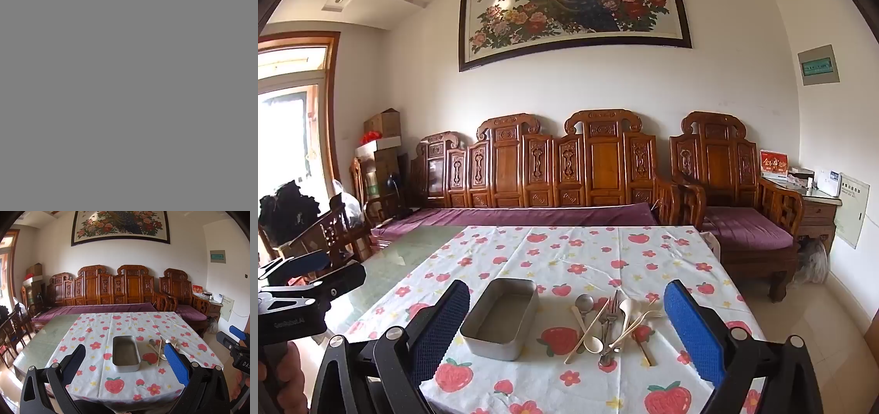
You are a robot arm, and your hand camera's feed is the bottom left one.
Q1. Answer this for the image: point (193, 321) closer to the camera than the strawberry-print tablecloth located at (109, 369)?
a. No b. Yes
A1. a

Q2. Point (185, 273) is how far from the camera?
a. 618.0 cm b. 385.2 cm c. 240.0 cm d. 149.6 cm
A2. d

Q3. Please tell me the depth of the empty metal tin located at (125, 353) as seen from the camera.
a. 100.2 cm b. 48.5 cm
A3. b

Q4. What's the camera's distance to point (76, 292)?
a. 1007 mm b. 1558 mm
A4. b

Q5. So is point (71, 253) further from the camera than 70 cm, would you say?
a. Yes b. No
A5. a

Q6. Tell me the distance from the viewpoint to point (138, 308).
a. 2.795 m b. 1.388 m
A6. b

